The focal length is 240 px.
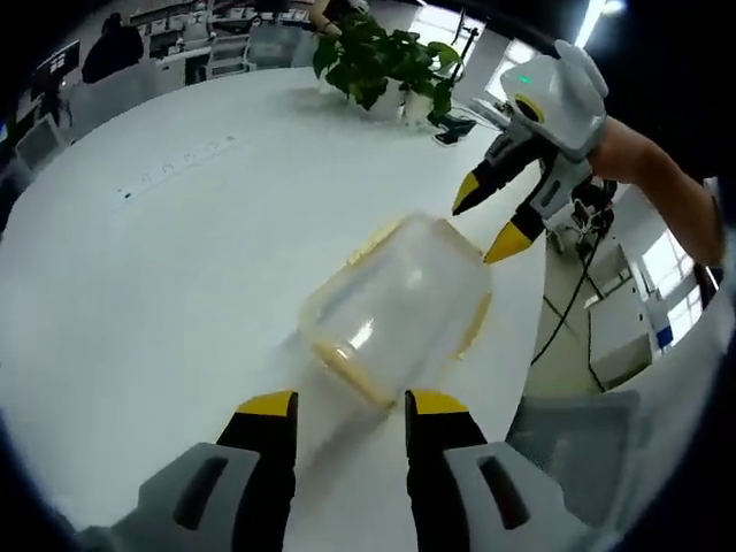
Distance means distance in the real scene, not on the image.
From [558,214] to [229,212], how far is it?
0.34m

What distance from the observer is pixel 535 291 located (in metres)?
0.34

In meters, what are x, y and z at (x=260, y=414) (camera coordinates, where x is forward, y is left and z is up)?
(0.080, 0.041, -0.054)

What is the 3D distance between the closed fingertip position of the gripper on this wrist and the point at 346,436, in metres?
0.09

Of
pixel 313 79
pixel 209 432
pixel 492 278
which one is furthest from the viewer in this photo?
pixel 313 79

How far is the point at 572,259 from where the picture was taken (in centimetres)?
213.1

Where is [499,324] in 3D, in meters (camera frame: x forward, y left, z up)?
(0.276, -0.174, -0.059)

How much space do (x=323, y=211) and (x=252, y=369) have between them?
20.2 centimetres

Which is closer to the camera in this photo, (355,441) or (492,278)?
(355,441)

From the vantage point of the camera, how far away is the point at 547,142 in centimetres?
14.3

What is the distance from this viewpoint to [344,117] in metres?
0.47

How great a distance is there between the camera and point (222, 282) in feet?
0.69

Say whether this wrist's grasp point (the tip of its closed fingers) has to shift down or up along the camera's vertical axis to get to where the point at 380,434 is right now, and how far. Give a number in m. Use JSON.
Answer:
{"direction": "down", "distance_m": 0.082}

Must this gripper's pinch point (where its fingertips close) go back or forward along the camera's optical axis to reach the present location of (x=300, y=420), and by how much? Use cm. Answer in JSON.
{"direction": "forward", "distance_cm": 4.5}

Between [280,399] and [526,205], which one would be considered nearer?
[280,399]

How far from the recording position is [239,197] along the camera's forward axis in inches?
10.67

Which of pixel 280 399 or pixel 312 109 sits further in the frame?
pixel 312 109

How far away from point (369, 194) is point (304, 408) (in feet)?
0.92

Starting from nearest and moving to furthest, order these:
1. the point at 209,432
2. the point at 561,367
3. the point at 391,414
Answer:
the point at 209,432, the point at 391,414, the point at 561,367

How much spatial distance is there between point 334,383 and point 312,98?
26.29 inches

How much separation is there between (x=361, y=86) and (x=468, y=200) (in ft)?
1.44

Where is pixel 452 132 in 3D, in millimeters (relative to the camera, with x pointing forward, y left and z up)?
(591, -259, 431)

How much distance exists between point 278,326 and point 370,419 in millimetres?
115

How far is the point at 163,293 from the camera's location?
0.18 meters

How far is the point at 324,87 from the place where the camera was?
0.57 metres

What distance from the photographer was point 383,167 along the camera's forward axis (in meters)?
0.38

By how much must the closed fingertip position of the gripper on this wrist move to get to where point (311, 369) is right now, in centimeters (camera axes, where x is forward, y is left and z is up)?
(7.0, 4.3, -2.6)
